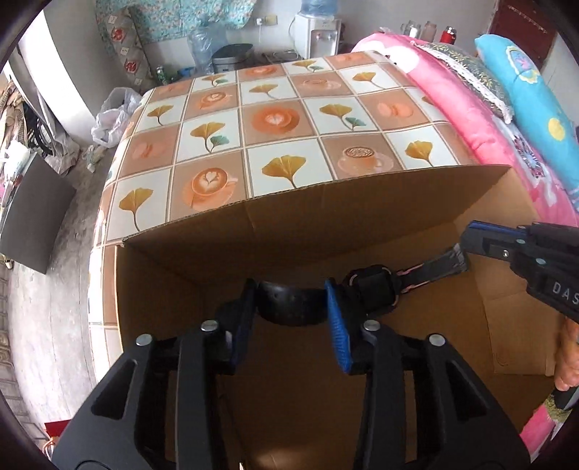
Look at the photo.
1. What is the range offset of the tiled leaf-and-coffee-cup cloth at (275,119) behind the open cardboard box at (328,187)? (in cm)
18.2
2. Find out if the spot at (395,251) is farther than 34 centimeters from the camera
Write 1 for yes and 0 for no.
0
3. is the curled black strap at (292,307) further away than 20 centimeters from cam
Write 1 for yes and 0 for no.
0
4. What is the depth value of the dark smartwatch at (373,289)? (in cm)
16.0
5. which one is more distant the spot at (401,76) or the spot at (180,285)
spot at (401,76)
